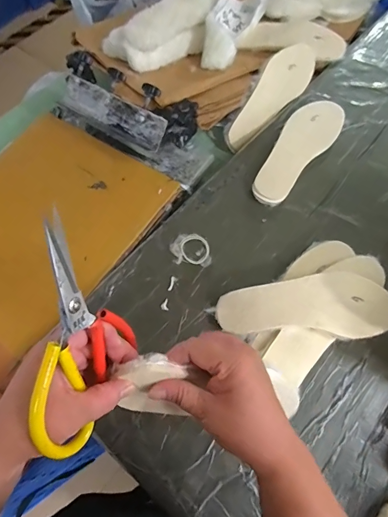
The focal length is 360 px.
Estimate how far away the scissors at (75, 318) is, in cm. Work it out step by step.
Opposite edges: (56, 209), (35, 449)
Physical span across the line of sight: about 18.8 cm
Span in pixels = sqrt((56 - 35)^2 + (449 - 209)^2) = 241 px
Depth = focal length * physical span / span in pixels = 360 * 18.8 / 241 = 28.1 cm
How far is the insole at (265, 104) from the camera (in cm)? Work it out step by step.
Opposite edges: (303, 43), (235, 151)
Physical span across the line of sight: about 26.9 cm
Span in pixels = sqrt((303 - 235)^2 + (151 - 43)^2) = 128 px
Depth = focal length * physical span / span in pixels = 360 * 26.9 / 128 = 75.7 cm
